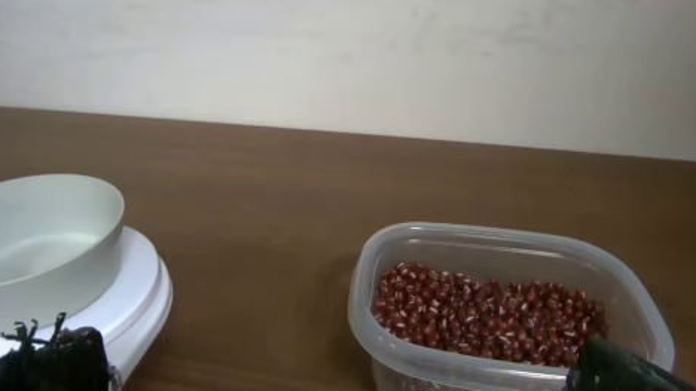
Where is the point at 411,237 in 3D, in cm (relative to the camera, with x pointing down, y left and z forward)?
(2.7, -4.0, 31.2)

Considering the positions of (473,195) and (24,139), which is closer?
(473,195)

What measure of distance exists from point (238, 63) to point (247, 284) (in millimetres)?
337

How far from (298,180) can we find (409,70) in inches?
7.75

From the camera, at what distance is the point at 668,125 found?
57.2 cm

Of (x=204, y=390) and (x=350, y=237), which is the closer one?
(x=204, y=390)

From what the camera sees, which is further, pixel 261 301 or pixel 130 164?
pixel 130 164

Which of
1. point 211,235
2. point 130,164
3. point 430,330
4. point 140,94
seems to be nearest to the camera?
point 430,330

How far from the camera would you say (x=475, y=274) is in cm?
31.8

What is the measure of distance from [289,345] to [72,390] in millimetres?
250

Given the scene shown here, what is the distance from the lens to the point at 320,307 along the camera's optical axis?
0.356 meters

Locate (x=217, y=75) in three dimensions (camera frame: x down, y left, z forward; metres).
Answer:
(-0.155, 0.168, 0.617)

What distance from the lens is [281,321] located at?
34.2cm

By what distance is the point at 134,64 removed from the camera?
625mm

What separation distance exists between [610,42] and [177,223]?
1.647ft

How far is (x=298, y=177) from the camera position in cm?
52.3

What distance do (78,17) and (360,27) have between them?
363mm

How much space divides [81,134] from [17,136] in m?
0.079

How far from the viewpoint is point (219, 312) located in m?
0.347

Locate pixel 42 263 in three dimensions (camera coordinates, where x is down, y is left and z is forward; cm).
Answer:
(4.6, 20.6, 32.4)

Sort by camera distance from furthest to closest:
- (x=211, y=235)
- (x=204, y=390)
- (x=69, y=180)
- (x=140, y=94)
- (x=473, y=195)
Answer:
(x=140, y=94), (x=473, y=195), (x=211, y=235), (x=69, y=180), (x=204, y=390)

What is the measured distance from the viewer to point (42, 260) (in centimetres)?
32.6

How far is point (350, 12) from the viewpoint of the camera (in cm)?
55.9
